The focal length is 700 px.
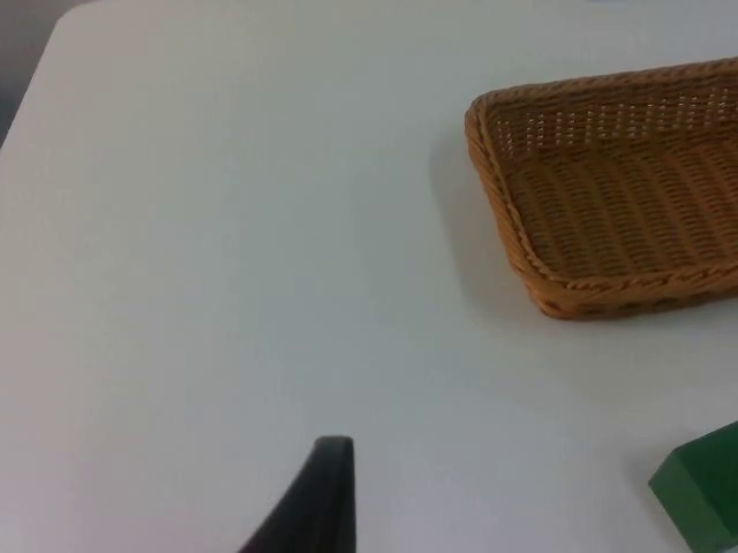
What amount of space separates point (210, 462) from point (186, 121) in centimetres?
31.4

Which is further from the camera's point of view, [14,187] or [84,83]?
[84,83]

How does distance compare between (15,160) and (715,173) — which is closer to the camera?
(715,173)

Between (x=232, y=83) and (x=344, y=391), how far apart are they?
0.33 meters

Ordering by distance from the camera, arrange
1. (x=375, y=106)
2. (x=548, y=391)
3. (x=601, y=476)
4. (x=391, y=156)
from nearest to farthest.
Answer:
(x=601, y=476) < (x=548, y=391) < (x=391, y=156) < (x=375, y=106)

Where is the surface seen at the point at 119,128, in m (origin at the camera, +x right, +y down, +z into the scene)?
(-0.216, -0.137, 0.603)

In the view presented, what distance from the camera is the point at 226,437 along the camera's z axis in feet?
1.42

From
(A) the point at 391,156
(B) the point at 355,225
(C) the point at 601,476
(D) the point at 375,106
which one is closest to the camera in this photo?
(C) the point at 601,476

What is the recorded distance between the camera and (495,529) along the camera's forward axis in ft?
1.30

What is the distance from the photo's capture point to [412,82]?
0.63 m

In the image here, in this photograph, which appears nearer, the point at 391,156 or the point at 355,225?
the point at 355,225

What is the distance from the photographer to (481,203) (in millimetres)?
542

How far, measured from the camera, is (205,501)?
40.8 centimetres

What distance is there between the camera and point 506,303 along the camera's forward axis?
1.596 feet

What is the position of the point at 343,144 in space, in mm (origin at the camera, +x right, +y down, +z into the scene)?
(-26, -120, 586)

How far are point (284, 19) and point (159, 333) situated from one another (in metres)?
0.37

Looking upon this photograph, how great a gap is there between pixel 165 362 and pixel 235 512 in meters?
0.12

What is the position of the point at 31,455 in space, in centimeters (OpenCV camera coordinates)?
(-20.5, 10.0, 42.8)

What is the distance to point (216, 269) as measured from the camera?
1.674 feet

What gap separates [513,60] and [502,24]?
0.06 metres

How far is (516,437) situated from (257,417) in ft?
0.52

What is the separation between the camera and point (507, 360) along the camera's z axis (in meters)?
0.46

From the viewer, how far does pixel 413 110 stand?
61.0 centimetres
